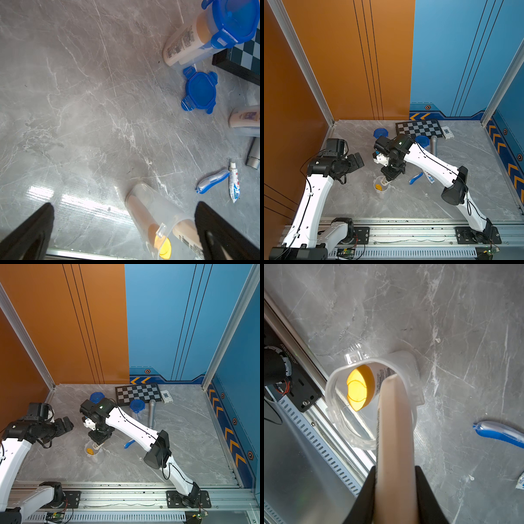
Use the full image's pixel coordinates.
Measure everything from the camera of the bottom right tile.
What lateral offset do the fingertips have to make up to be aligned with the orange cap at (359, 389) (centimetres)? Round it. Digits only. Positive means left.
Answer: 4
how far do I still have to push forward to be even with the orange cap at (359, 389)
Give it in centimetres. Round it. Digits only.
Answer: 6
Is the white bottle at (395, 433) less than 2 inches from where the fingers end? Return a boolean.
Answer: true
